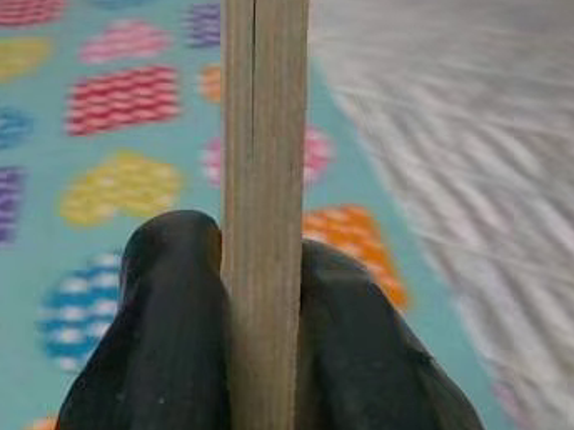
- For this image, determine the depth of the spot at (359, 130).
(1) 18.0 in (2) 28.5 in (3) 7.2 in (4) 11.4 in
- 2
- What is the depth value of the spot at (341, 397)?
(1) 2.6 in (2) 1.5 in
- 1
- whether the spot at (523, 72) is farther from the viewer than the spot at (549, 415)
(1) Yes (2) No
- 1
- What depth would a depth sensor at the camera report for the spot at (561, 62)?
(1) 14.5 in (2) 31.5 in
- 2
